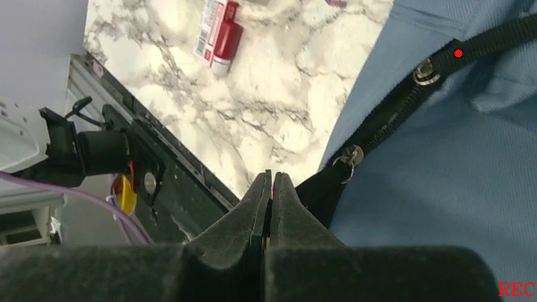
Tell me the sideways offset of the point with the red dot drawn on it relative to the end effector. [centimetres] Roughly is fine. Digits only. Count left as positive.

-7

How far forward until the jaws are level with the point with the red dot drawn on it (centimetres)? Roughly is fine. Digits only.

4

